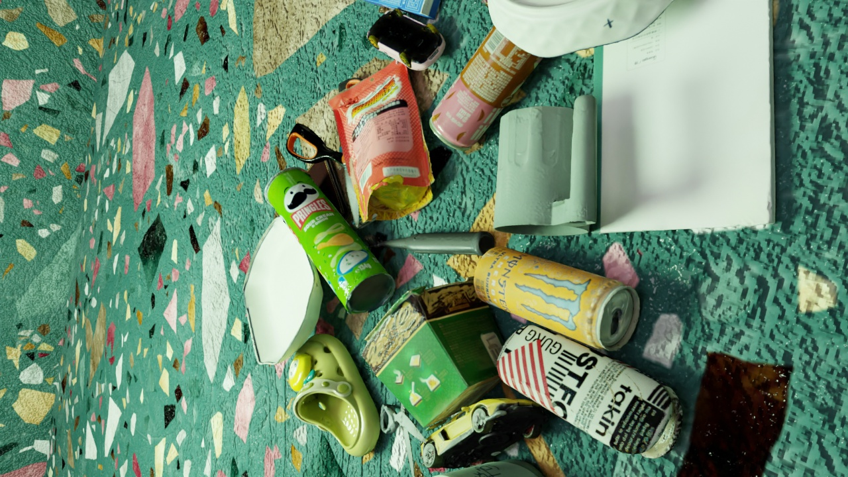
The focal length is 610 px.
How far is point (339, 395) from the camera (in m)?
0.753
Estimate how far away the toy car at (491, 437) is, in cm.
57.8
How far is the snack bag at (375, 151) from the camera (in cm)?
75.1
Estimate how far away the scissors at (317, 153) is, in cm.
82.4
